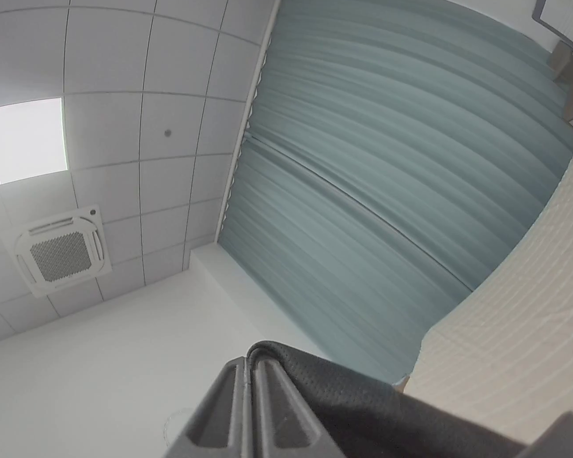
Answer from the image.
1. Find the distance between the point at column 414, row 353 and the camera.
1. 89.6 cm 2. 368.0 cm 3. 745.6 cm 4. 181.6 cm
4
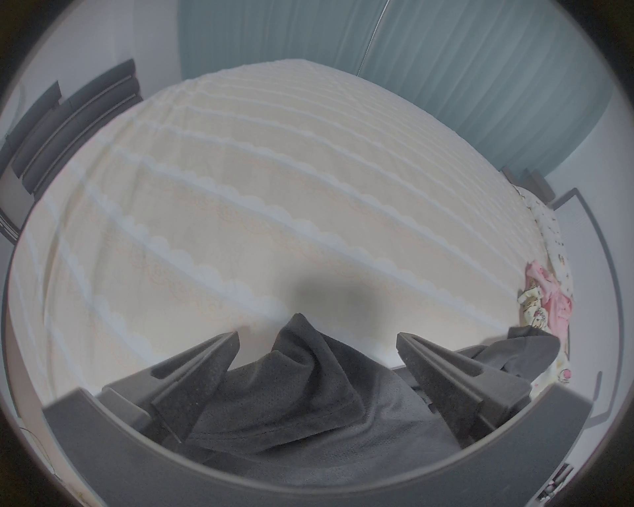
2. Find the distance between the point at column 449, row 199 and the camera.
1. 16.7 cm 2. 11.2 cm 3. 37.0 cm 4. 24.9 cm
4
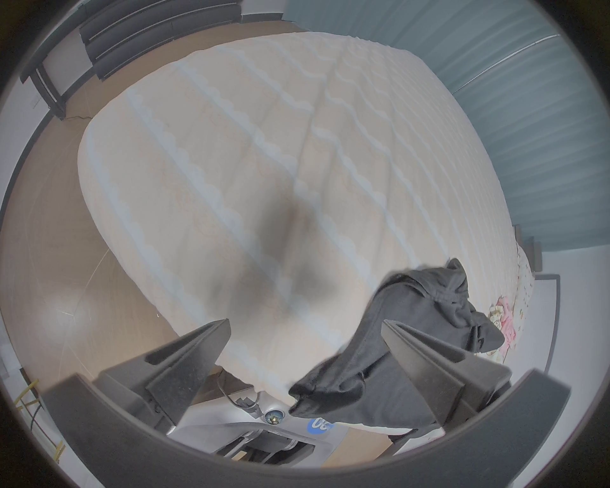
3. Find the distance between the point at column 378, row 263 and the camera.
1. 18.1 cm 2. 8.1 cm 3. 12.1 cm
1
